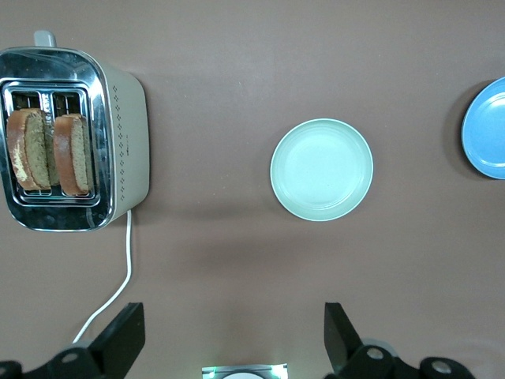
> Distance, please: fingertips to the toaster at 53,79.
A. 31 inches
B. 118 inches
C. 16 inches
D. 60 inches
C. 16 inches
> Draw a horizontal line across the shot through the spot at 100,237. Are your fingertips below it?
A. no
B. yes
B. yes
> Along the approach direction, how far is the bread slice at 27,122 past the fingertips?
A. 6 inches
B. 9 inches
B. 9 inches
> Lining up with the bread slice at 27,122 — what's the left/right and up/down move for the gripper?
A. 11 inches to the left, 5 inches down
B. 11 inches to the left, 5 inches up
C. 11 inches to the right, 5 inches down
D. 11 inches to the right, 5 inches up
B. 11 inches to the left, 5 inches up
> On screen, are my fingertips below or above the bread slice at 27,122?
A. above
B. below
B. below
